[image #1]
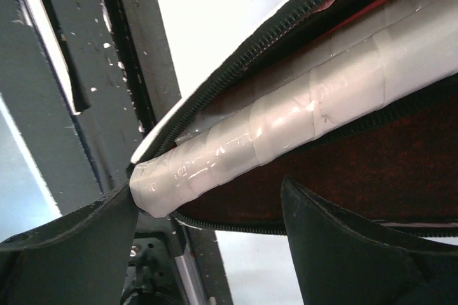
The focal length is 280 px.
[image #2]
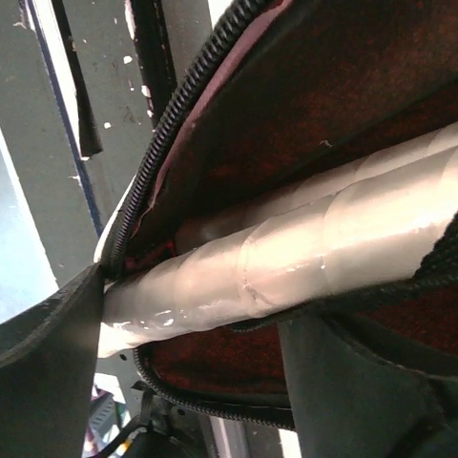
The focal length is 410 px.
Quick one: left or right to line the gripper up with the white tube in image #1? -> right
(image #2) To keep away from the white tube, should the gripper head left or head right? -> left
